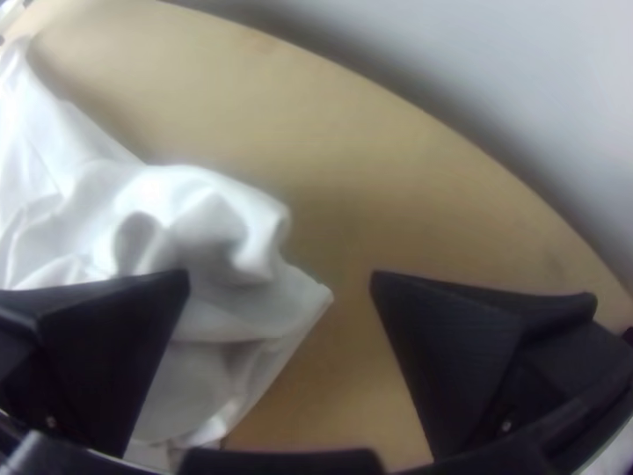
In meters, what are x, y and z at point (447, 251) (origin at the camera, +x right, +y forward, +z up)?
(0.085, 0.183, -0.011)

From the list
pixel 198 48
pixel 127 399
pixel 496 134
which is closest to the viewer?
pixel 127 399

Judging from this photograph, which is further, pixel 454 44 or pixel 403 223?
pixel 454 44

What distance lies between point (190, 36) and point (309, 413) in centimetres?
31.1

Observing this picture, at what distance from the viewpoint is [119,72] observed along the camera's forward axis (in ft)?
0.659

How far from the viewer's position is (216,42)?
20.7cm

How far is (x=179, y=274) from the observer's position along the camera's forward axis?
3.83 inches

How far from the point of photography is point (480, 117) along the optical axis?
0.958 feet

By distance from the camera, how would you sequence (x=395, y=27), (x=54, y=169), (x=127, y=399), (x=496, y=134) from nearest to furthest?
(x=127, y=399), (x=54, y=169), (x=395, y=27), (x=496, y=134)

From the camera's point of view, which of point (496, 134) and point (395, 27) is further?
point (496, 134)

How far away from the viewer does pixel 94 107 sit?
0.638ft

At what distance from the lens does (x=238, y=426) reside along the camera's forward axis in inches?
6.37

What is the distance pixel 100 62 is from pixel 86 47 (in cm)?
4.9

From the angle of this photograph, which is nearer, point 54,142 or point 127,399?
point 127,399

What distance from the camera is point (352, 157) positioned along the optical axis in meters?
0.192

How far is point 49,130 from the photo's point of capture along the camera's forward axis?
0.163 metres

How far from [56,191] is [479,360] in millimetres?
229

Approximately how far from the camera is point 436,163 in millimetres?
193

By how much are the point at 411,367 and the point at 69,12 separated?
1.723ft

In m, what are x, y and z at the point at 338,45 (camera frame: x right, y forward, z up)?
(0.032, 0.318, 0.234)

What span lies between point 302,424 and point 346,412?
28 mm

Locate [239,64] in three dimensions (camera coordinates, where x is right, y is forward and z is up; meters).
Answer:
(-0.058, 0.203, 0.135)

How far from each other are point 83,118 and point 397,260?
0.864 ft
